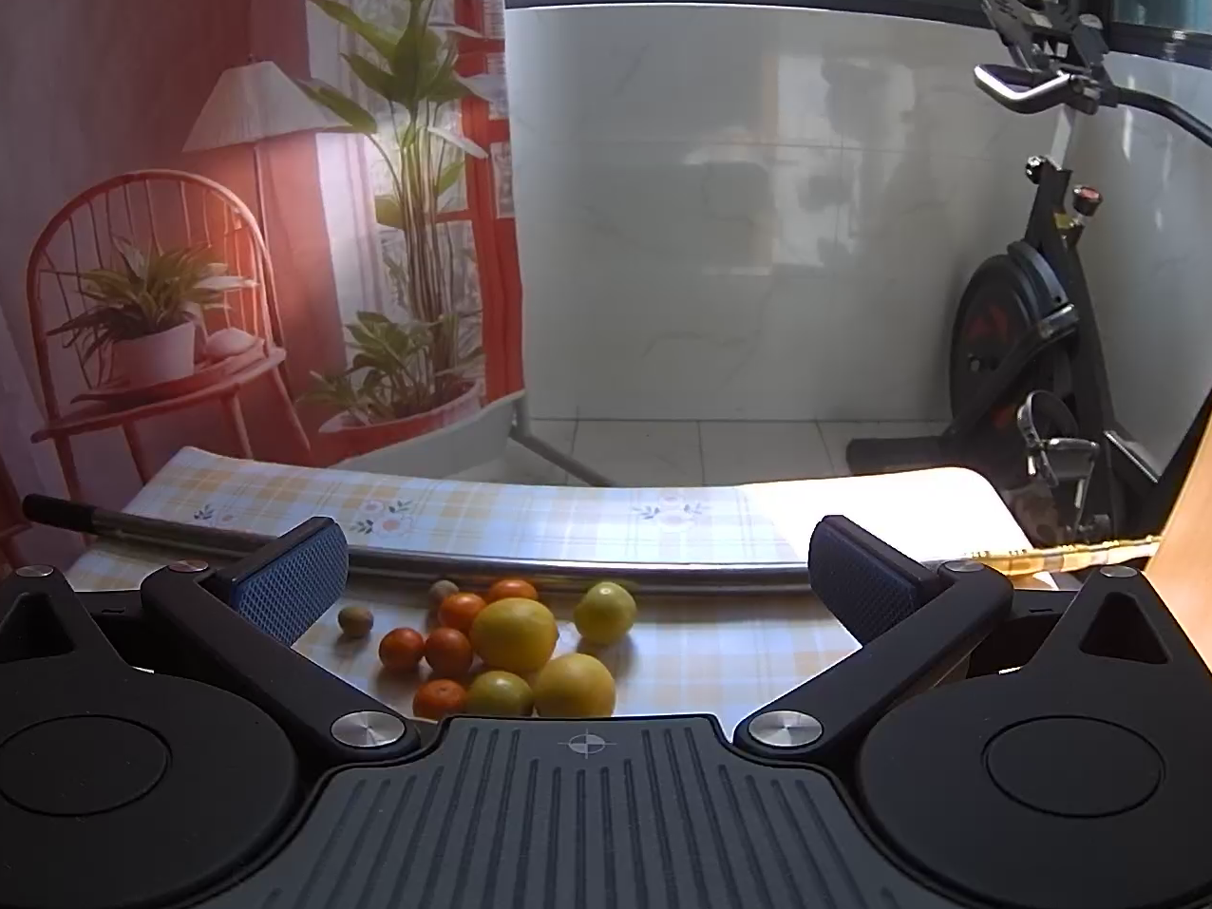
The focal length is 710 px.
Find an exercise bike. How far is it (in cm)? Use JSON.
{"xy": [1009, 388], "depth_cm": 114.9}
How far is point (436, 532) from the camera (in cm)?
64.4
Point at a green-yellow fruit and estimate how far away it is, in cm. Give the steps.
Location: (608, 611)
Edge pixels: (582, 636), (627, 591)
Apparent span = √((627 − 582)² + (636 − 591)²) = 64 px
Real span ≈ 4.7 cm
Distance from the camera = focal length × real span / apparent span = 710 × 4.7 / 64 = 52.1 cm
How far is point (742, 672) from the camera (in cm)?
47.5
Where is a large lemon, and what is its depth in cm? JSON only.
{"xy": [513, 632], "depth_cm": 47.2}
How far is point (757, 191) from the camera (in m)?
1.491
